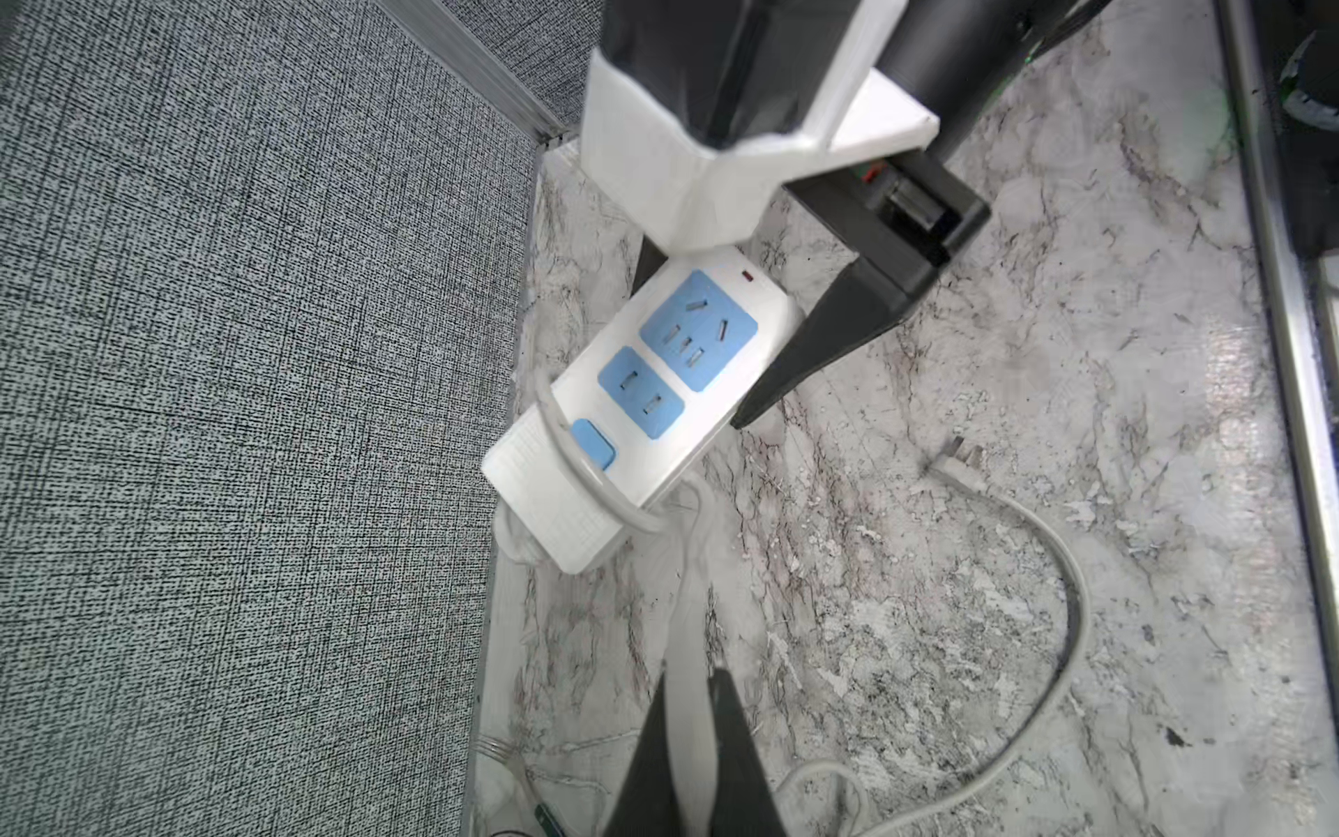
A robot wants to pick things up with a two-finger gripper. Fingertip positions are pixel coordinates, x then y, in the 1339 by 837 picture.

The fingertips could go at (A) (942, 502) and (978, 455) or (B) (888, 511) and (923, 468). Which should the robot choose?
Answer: A

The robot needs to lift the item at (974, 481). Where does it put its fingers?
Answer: [[946, 502], [976, 456]]

